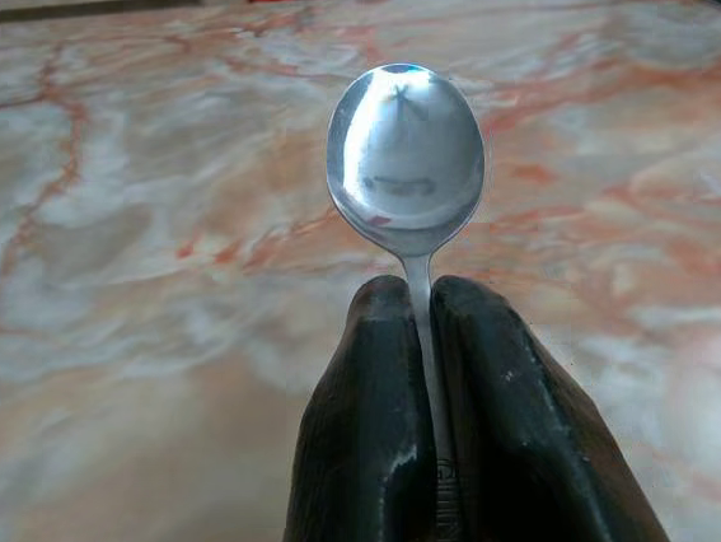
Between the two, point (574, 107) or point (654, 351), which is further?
point (574, 107)

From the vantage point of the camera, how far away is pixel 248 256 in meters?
0.242

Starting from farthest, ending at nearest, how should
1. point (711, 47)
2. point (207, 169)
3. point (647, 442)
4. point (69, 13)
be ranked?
point (69, 13), point (711, 47), point (207, 169), point (647, 442)

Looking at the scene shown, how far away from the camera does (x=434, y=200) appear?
0.117 meters

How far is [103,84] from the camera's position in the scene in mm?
467

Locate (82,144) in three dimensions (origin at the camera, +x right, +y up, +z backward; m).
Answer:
(-0.199, 0.090, -0.363)

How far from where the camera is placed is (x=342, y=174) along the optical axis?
0.119 metres

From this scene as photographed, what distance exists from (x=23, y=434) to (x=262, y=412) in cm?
8.2

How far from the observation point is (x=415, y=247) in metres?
0.114

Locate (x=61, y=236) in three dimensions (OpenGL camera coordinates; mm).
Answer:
(-158, 19, -271)

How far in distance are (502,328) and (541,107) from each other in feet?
1.028

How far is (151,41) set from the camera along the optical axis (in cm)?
57.6

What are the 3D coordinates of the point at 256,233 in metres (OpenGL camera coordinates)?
(-0.053, 0.019, -0.256)

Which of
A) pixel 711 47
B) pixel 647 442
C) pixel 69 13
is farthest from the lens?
pixel 69 13

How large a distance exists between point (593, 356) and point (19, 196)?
32.4 cm

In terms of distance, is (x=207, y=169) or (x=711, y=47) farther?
(x=711, y=47)

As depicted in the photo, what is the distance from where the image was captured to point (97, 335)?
0.209 m

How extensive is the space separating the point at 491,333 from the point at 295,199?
0.714 feet

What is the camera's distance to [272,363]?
188 millimetres

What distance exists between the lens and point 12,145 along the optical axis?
371 mm

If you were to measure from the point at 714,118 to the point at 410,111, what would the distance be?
28.3 cm

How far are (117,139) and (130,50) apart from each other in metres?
0.253
